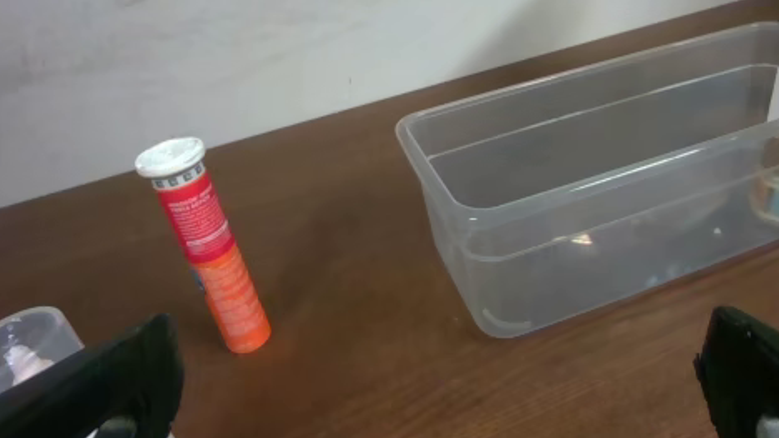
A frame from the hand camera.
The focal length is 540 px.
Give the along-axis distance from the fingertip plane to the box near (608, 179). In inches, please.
About 6.7 in.

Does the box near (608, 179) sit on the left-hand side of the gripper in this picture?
No.

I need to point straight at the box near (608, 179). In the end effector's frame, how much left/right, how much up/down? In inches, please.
Right 3.3 in, down 2.5 in.

